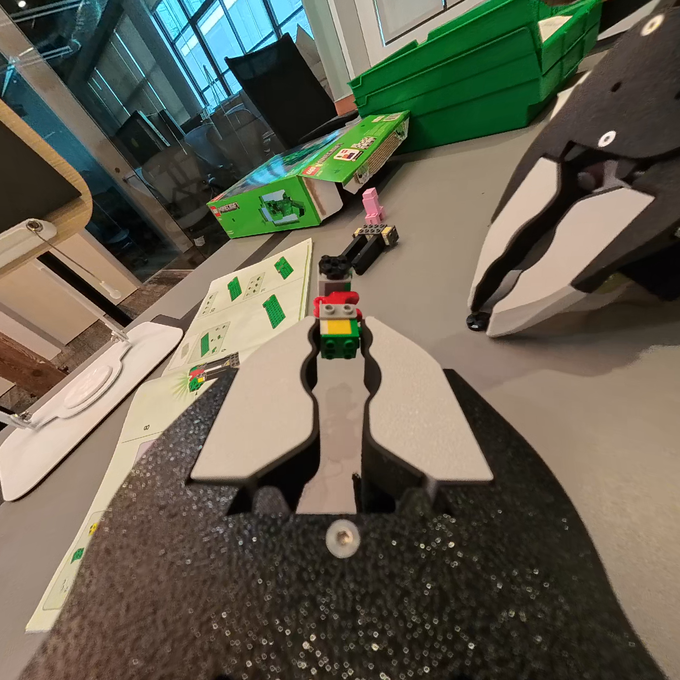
- depth at the green set box located at (294, 191): 0.41 meters
- depth at pixel (122, 74): 4.07 meters
- depth at pixel (81, 14): 3.59 meters
- depth at pixel (165, 145): 4.05 meters
- depth at pixel (315, 51): 3.49 meters
- depth at pixel (78, 658): 0.04 meters
